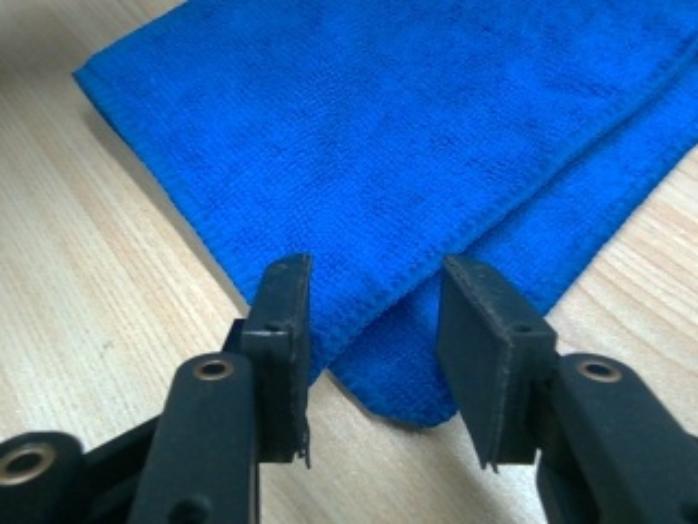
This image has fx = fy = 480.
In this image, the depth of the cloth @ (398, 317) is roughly 109 mm.
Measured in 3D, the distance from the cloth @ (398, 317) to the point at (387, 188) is 43 mm.
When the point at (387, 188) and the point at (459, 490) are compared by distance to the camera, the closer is the point at (459, 490).
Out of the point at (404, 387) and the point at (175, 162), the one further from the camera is the point at (175, 162).
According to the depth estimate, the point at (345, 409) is 119 mm from the camera.
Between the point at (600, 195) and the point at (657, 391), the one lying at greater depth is the point at (600, 195).
